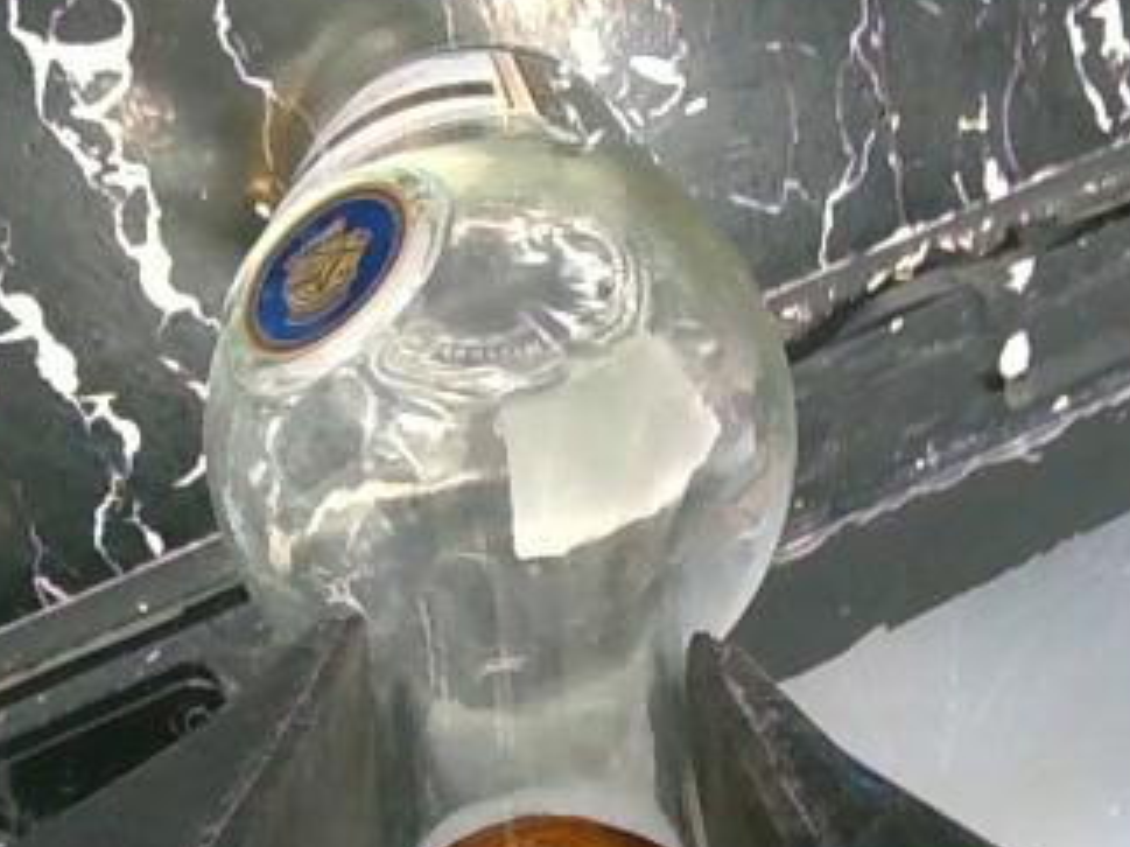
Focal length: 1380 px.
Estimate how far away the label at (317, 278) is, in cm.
18.4
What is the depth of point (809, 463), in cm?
45.0
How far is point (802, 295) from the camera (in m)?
0.416
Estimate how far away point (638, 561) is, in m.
0.154
